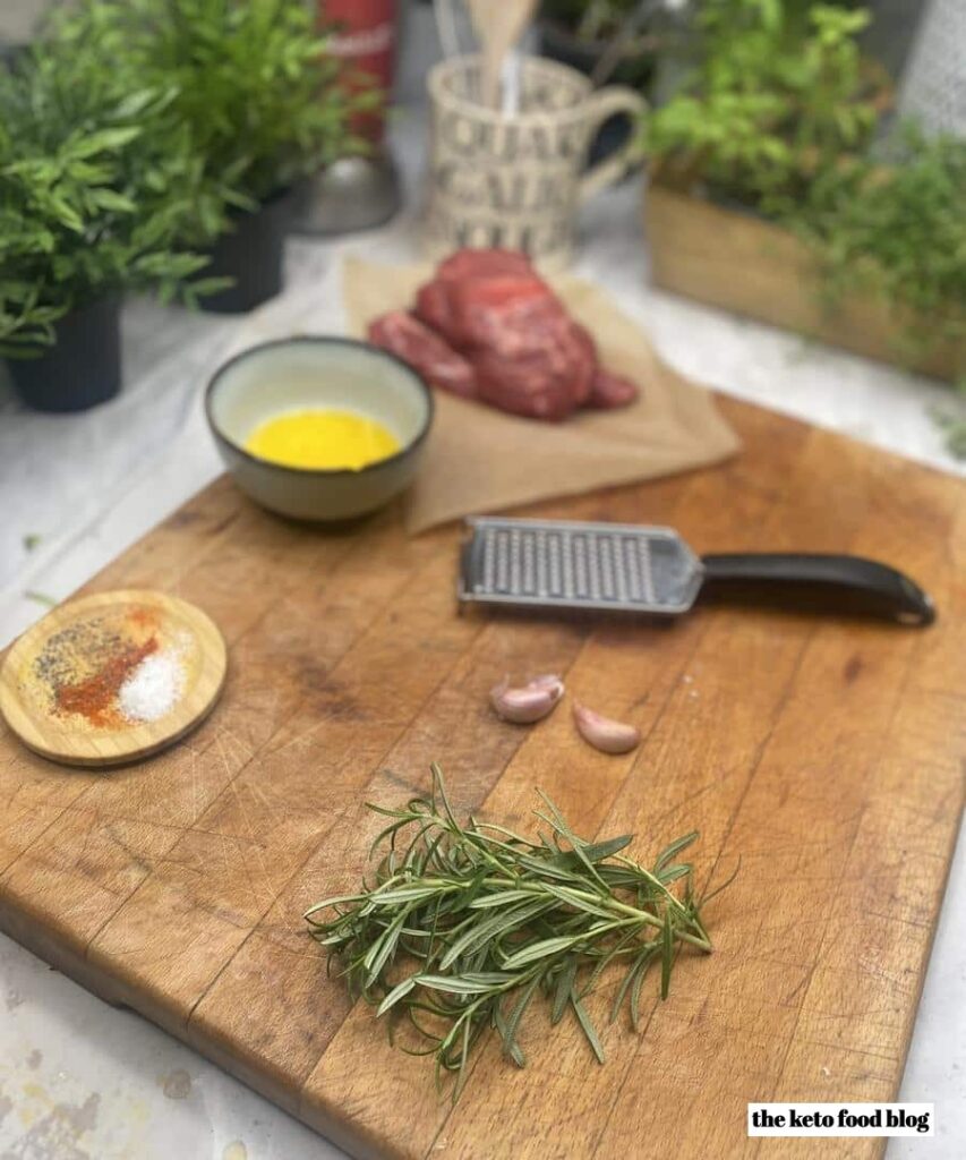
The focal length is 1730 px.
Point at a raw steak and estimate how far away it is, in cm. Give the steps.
Position in the image: (502, 338)
Edge pixels: (417, 300), (632, 398)
Size in pixels = √((632 − 417)² + (398 − 300)²) = 236 px
Physical size ≈ 13.2 cm
Distance from the camera = focal length × physical size / size in pixels = 1730 × 13.2 / 236 = 96.8 cm
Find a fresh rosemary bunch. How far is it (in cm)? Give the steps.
Position in the image: (503, 926)
Edge pixels: (316, 936), (698, 912)
Size in pixels = √((698 − 316)² + (936 − 912)²) = 383 px
Physical size ≈ 15.5 cm
Distance from the camera = focal length × physical size / size in pixels = 1730 × 15.5 / 383 = 70.0 cm
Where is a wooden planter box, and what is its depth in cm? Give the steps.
Position in the image: (768, 279)
Edge pixels: (644, 215), (956, 376)
Size in pixels = √((956 − 644)² + (376 − 215)²) = 351 px
Physical size ≈ 21.9 cm
Distance from the camera = focal length × physical size / size in pixels = 1730 × 21.9 / 351 = 107.9 cm
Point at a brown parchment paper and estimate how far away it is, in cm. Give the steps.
Position in the image: (544, 449)
Edge pixels: (352, 331), (738, 445)
Size in pixels = √((738 − 352)² + (445 − 331)²) = 402 px
Physical size ≈ 22.0 cm
Distance from the camera = focal length × physical size / size in pixels = 1730 × 22.0 / 402 = 94.7 cm
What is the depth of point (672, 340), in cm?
109.9
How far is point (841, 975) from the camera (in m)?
0.717
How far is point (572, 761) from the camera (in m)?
0.776
